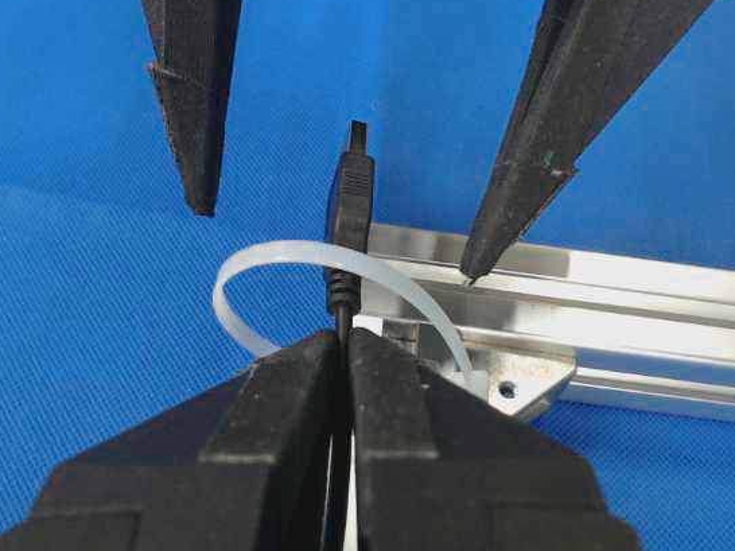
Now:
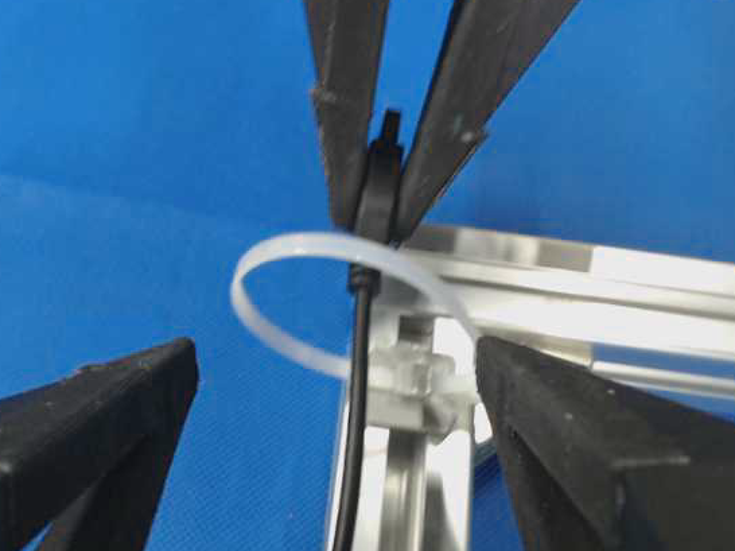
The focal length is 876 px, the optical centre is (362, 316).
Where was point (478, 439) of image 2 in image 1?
hidden
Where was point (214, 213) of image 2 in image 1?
[202, 220]
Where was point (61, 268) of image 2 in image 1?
[50, 274]
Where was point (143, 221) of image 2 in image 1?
[131, 227]
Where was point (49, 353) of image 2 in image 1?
[38, 357]
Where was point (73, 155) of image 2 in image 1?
[63, 162]
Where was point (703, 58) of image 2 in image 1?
[683, 67]
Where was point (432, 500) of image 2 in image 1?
hidden
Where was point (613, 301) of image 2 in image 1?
[591, 306]
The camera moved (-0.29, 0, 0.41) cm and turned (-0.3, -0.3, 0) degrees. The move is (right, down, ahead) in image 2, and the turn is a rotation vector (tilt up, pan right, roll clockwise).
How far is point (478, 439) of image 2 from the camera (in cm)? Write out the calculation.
Match in image 1: hidden, so can't triangulate
Depth ≈ 19.1 cm
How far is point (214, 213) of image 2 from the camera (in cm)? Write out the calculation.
Match in image 1: (202, 220)
Lens distortion: small
Without the rotation = (202, 220) rotated by (0.3, 0.3, 0) degrees = (207, 215)
Shift in x = 207 − 214 = -7 px, too small to triangulate
Depth ≈ 24.6 cm
